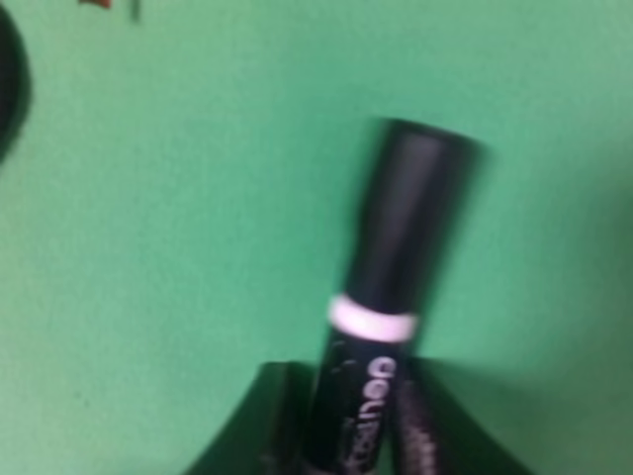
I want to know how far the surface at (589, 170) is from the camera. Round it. About 12 centimetres.
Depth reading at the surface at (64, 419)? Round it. About 13 centimetres.
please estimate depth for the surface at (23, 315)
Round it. About 12 centimetres.
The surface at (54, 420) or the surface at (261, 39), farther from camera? The surface at (54, 420).
